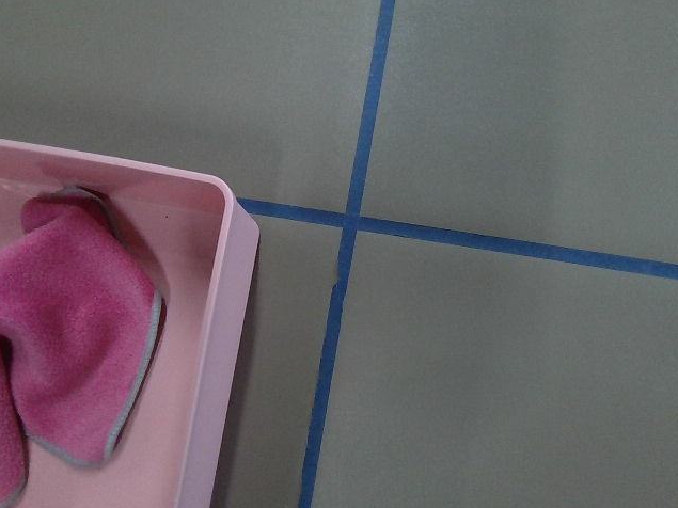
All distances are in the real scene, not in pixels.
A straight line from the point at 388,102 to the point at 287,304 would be 16 centimeters long.
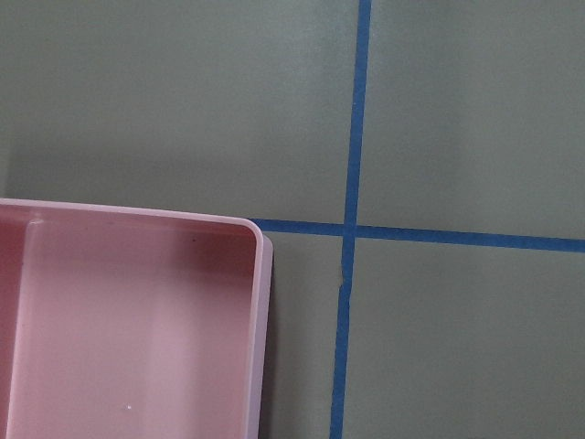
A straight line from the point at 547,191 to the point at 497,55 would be 12 centimeters long.
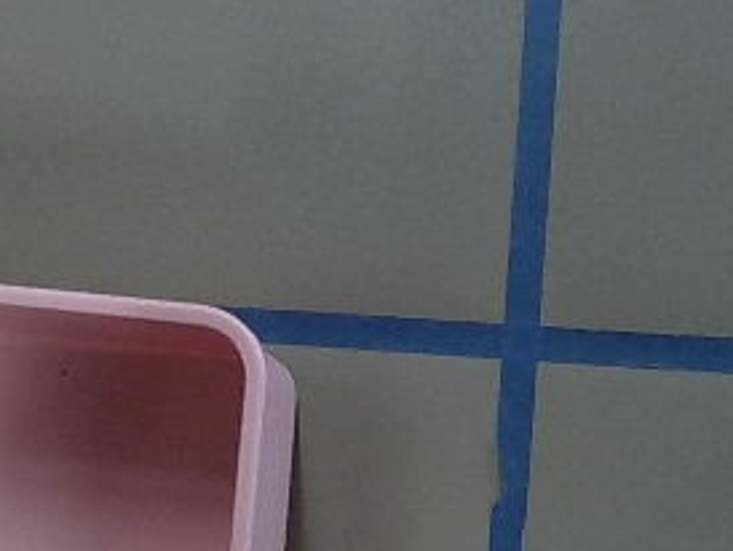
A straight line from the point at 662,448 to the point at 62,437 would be 17 centimeters long.
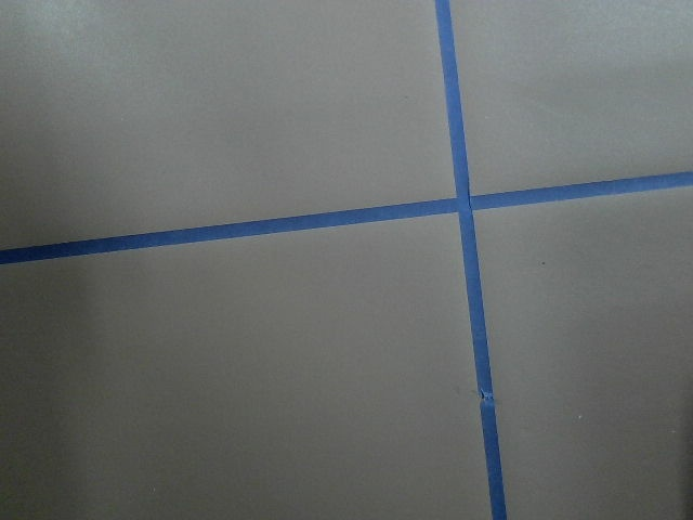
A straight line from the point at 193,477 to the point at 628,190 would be 36 centimeters long.
